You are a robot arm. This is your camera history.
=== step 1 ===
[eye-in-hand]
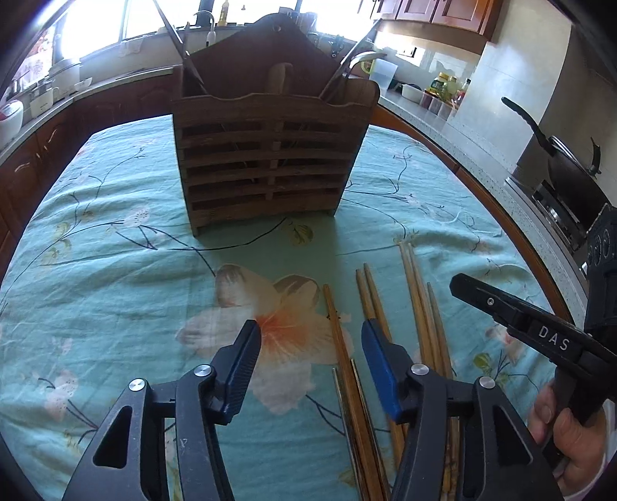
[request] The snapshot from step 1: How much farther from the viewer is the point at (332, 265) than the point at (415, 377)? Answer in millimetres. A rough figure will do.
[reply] 128 mm
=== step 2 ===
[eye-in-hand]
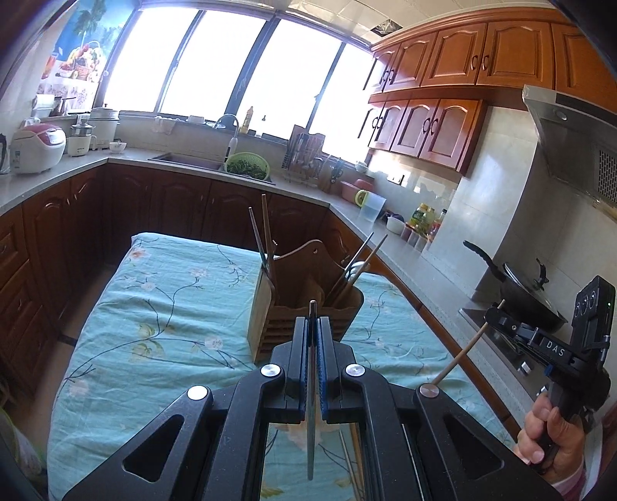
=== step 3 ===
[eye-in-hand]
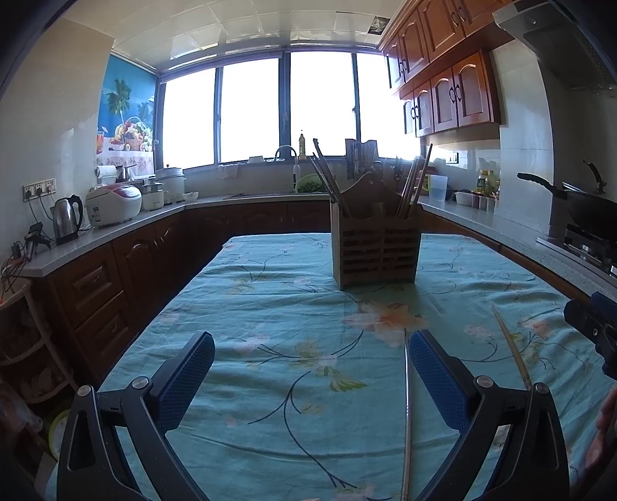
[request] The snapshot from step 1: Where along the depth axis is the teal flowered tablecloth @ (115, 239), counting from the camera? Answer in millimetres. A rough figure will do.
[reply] 164 mm
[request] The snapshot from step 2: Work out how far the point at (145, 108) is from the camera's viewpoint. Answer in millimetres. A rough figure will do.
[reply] 1257 mm
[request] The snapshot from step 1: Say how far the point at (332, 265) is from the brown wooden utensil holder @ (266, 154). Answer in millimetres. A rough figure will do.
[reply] 102 mm
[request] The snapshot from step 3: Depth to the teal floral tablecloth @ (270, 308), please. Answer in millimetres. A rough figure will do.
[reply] 336 mm
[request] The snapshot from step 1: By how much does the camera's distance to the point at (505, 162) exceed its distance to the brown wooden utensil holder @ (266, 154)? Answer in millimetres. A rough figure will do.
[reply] 399 mm
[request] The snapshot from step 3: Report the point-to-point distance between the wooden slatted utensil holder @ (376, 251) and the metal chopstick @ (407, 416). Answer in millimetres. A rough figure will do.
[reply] 260 mm
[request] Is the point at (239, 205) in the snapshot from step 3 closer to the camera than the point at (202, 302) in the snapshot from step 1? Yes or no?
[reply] No
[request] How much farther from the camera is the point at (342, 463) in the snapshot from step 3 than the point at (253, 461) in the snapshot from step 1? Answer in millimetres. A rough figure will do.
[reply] 30 mm
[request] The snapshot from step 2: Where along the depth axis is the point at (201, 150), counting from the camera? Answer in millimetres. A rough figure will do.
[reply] 1477 mm
